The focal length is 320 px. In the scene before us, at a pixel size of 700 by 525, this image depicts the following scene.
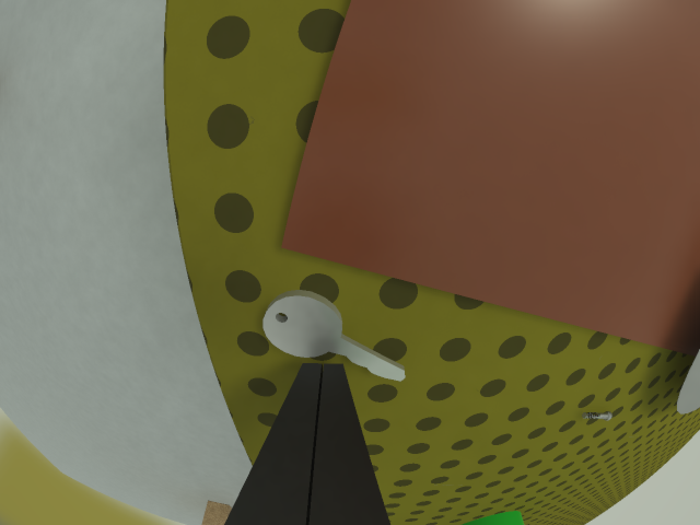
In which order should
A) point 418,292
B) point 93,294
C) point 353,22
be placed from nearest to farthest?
point 353,22, point 418,292, point 93,294

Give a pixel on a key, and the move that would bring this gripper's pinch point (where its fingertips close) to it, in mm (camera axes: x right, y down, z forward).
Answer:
(319, 333), offset (-1, -18, -7)

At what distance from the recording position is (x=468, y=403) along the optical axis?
5.05 inches

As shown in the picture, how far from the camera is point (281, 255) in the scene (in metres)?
0.094

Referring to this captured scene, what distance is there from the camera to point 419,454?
0.150 metres

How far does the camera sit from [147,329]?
41.20 inches

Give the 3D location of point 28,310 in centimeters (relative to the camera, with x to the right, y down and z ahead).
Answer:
(-169.4, 25.1, 104.6)

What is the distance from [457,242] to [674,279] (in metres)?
0.125

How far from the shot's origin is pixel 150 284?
948 millimetres

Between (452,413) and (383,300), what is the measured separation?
0.250 ft

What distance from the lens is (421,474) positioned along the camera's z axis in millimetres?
164

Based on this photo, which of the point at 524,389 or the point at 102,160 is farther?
the point at 102,160

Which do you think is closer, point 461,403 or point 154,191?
point 461,403

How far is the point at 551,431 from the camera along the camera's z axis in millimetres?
149

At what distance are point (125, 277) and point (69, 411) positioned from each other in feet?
5.677

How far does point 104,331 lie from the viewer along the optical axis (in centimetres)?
106.9

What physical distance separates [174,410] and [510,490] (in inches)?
62.84

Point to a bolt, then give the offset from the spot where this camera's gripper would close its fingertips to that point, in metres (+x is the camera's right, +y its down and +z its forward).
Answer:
(597, 415), offset (0.164, 0.054, 0.030)

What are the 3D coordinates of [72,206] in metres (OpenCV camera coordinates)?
(-0.976, -0.198, 0.804)
